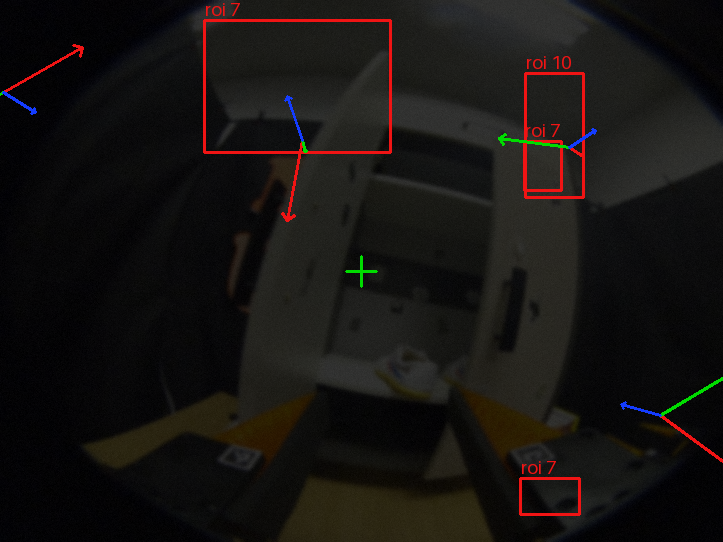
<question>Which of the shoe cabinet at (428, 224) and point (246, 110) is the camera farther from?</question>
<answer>point (246, 110)</answer>
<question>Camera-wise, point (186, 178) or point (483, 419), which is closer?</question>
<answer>point (483, 419)</answer>
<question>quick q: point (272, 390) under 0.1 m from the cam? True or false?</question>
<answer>false</answer>
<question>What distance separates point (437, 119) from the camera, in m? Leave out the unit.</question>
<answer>0.551</answer>
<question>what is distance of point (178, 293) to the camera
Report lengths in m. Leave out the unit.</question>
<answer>0.940</answer>
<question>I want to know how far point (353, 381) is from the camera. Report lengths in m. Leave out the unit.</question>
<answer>0.465</answer>
